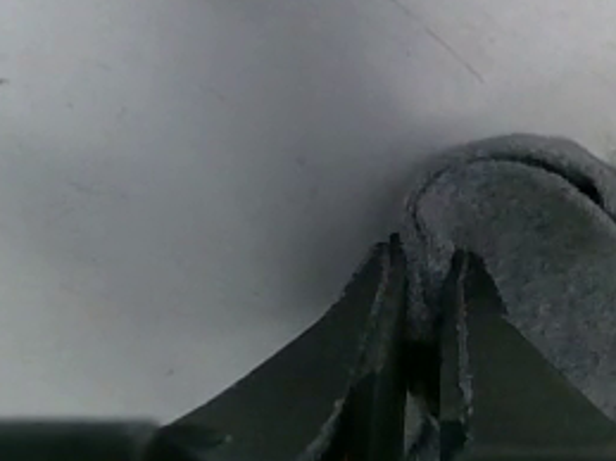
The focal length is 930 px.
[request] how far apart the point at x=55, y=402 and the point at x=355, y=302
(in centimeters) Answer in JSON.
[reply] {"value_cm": 7.0}
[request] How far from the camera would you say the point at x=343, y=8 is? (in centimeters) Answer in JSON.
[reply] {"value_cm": 12.8}
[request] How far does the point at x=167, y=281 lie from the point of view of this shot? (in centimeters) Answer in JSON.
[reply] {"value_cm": 15.3}
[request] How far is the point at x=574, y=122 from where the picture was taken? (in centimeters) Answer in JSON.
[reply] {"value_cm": 15.0}
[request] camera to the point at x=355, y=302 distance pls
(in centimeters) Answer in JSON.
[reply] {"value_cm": 11.6}
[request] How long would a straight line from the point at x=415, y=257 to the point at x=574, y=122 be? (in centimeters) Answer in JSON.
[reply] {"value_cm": 3.5}
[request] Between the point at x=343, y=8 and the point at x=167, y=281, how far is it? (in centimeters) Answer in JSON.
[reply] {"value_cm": 5.3}
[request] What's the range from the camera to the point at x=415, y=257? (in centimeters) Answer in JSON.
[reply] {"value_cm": 15.5}
